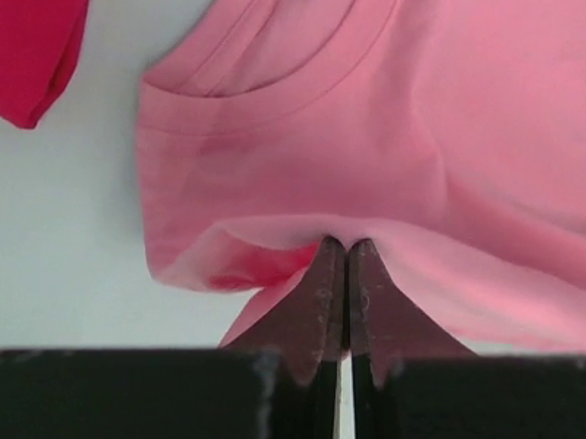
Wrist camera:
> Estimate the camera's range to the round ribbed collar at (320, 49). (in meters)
Roughly 0.266 meters.
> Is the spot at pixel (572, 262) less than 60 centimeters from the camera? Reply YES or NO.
YES
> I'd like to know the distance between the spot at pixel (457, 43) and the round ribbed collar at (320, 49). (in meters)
approx 0.074 meters
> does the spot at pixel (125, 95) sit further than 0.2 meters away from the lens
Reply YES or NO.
YES
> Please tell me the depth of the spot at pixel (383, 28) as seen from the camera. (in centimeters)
Looks like 27.0 centimeters.
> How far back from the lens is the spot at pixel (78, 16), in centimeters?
23.7 centimeters, roughly.
